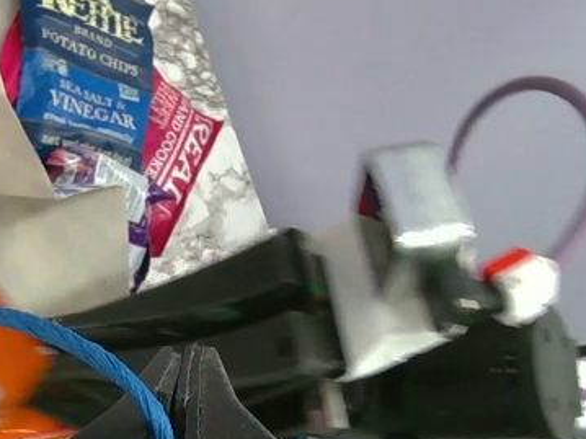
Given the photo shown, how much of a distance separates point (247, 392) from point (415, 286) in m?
0.07

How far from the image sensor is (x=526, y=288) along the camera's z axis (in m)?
0.21

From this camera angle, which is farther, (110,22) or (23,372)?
(110,22)

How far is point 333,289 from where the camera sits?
0.24m

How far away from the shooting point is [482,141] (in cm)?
80.2

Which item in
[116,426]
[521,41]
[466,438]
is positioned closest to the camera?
[116,426]

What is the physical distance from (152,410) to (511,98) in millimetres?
744

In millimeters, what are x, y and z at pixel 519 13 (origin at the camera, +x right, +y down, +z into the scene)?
(240, -217, 739)

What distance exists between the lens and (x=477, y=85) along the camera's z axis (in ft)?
2.57

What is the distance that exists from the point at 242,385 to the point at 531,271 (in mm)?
101

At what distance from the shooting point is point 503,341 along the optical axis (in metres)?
0.26

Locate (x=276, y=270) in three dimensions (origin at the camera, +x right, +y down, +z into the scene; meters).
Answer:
(-0.006, 0.018, 0.228)

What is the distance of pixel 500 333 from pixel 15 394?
187 millimetres

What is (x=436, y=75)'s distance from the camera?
2.616 ft

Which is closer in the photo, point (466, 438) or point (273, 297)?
point (273, 297)

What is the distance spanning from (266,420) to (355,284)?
0.06 meters

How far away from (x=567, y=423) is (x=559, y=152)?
0.56m

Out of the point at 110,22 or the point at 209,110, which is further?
the point at 209,110

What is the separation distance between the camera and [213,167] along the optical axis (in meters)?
0.82

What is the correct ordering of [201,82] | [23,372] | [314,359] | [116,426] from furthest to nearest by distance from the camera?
[201,82], [314,359], [23,372], [116,426]

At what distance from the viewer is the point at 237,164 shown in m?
0.88

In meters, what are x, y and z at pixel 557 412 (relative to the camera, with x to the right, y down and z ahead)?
(0.103, 0.076, 0.257)

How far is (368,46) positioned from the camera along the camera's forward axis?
0.82 metres
